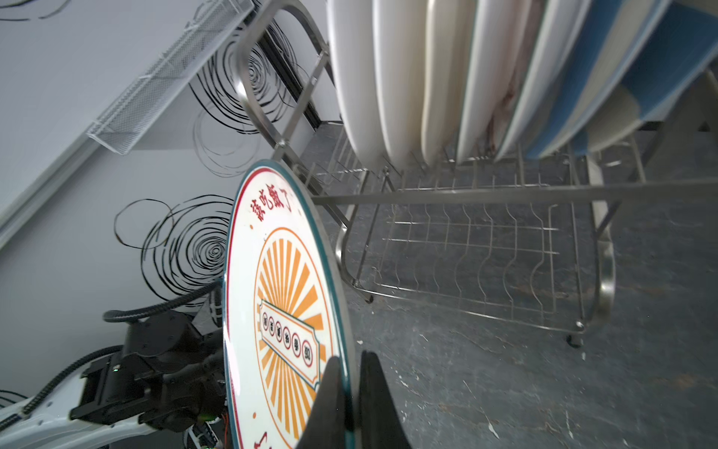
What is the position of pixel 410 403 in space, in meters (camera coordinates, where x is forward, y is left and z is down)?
(0.383, -0.092, 0.260)

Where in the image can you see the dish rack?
[485, 195]

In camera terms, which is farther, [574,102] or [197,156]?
[197,156]

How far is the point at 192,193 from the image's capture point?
692 millimetres

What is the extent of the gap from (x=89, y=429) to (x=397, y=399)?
0.454 m

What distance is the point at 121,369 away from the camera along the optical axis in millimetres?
335

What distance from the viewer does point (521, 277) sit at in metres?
0.401

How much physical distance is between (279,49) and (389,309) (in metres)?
0.767

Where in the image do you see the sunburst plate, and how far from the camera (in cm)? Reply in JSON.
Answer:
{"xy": [287, 280], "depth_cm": 15.7}

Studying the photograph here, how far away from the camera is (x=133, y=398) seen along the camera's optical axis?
0.332 meters

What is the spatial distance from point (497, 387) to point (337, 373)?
382 mm

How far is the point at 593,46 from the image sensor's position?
0.109 m

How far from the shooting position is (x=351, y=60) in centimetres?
13.6

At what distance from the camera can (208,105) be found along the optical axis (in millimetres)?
677

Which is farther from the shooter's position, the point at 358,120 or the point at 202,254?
the point at 202,254

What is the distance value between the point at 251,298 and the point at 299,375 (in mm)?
78

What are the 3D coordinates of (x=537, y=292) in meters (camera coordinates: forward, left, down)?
(0.381, -0.284, 0.100)

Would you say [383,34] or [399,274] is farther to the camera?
[399,274]

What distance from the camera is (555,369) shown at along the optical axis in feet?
1.092
